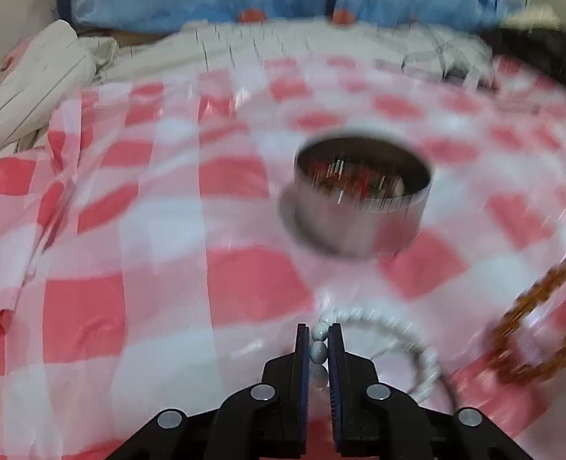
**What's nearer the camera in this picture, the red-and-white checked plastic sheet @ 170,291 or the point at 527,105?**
the red-and-white checked plastic sheet @ 170,291

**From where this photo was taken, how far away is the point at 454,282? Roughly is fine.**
approx. 7 in

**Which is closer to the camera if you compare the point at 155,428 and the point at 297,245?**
the point at 155,428

